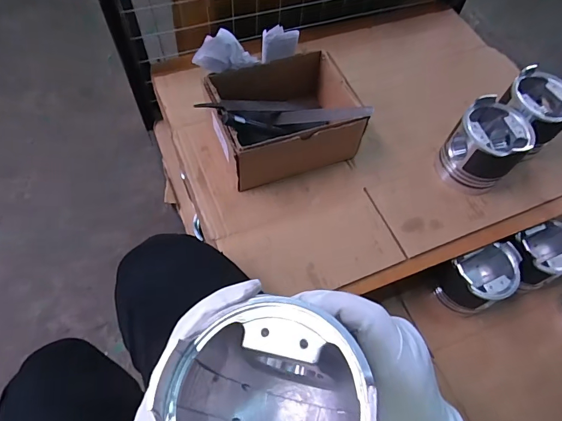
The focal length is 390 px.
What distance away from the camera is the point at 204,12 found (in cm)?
66.9

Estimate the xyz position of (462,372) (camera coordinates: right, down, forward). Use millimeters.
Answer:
(266, 238, 578)

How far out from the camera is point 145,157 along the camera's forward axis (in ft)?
3.15

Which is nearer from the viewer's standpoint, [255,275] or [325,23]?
[255,275]

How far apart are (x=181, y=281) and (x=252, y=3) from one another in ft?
1.71

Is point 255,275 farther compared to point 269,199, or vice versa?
point 269,199

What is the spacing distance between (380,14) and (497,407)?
724 mm

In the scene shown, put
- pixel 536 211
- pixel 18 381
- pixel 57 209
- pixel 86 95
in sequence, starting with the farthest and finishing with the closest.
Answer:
pixel 86 95 → pixel 57 209 → pixel 536 211 → pixel 18 381

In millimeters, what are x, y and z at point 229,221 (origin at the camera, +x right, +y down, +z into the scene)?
(-72, 15, 550)

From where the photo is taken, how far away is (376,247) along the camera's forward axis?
54.6 centimetres

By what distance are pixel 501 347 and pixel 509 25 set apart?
1.26m

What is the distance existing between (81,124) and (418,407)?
104.1cm

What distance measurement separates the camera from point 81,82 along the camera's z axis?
3.623 feet

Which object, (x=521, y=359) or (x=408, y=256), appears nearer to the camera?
(x=408, y=256)

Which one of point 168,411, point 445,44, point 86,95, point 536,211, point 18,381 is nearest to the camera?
point 168,411

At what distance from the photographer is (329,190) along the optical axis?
0.58 m

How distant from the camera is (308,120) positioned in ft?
1.88

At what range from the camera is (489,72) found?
71.8cm

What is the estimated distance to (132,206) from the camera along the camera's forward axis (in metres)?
0.90

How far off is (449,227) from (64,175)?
84.7 centimetres

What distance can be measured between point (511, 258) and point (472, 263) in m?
0.07

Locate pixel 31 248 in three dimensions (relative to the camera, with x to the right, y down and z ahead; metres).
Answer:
(-0.536, 0.083, 0.847)

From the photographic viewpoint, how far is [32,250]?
846 millimetres
